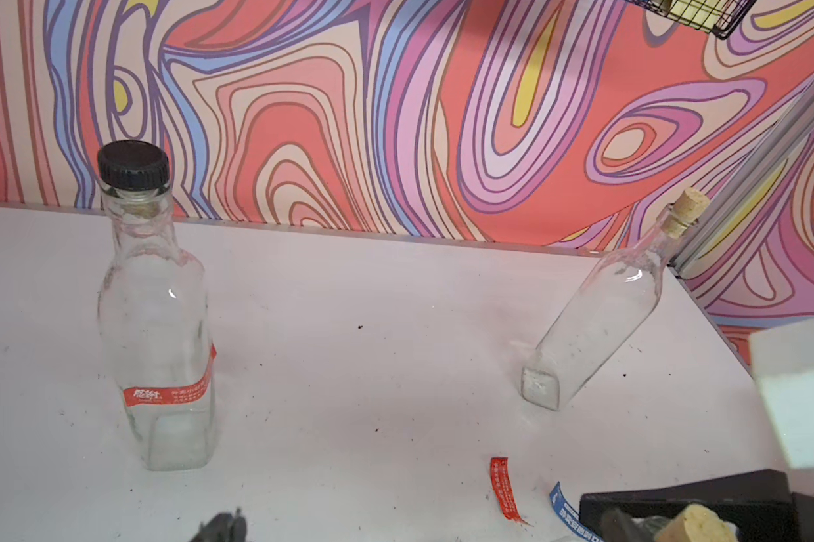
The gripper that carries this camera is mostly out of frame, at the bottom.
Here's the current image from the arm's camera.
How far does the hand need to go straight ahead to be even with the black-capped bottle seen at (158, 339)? ~6.2 inches
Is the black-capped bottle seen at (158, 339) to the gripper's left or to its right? Left
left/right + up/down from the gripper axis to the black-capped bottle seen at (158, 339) Left: 6.0 inches / down: 2.1 inches
